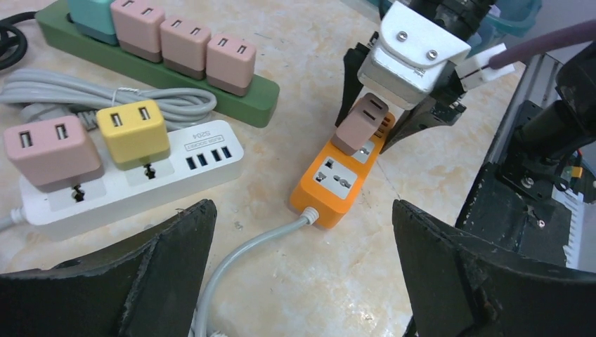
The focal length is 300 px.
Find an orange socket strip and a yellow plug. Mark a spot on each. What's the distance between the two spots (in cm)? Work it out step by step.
Orange socket strip: pixel (311, 194), depth ≈ 24.8 cm
Yellow plug: pixel (131, 123), depth ≈ 20.5 cm
Offset in the image plane ≈ 13.5 cm
Depth offset = 24.8 − 20.5 = 4.3 cm
Total distance = √(offset in the image plane² + depth offset²) = √(13.5² + 4.3²) = 14.2 cm
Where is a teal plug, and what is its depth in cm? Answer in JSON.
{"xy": [86, 14], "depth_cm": 27.2}
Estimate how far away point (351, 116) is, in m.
0.259
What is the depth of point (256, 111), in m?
0.307
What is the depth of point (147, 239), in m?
0.095
